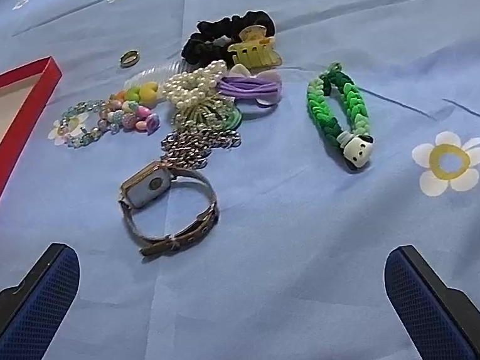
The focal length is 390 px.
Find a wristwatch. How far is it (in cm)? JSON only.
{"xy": [152, 182], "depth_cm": 25.4}
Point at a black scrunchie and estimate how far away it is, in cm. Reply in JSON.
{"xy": [208, 46], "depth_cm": 34.3}
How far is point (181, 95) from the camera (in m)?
0.290
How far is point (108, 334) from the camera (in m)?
0.188
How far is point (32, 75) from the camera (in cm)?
40.9
